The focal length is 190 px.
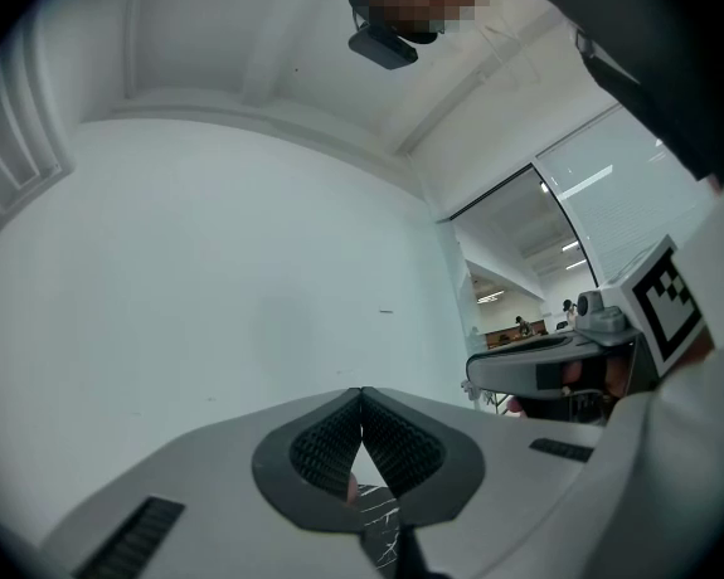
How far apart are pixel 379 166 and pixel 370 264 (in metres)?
1.361

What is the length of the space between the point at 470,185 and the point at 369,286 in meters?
1.523

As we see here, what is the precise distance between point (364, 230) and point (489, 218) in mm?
3736

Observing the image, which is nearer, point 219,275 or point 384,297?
point 219,275

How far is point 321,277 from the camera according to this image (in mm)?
839

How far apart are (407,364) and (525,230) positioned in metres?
5.366

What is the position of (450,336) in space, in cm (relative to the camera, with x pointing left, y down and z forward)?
(-61.0, 32.3, 121.9)

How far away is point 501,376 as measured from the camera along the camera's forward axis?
0.103 meters

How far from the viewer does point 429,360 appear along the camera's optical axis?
1.042 meters

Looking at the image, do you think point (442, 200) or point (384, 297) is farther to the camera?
point (442, 200)

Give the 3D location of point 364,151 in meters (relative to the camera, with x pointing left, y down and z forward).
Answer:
(-0.025, -1.378, 1.674)

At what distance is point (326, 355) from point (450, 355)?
867 millimetres

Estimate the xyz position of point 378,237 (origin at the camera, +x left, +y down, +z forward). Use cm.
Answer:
(-9.9, -31.7, 112.7)

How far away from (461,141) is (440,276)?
5.224 ft

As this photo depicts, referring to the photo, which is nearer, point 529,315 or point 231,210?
point 231,210

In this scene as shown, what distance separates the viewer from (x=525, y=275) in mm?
4261

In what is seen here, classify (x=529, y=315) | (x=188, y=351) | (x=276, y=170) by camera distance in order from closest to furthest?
(x=188, y=351), (x=276, y=170), (x=529, y=315)

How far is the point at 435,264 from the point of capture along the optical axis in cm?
137.4

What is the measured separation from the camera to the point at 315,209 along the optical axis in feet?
3.079

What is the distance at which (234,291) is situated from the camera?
626 mm

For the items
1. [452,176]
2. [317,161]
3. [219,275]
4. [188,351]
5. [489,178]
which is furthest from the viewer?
[452,176]

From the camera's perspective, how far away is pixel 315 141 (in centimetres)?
140.5

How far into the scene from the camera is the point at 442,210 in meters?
1.742
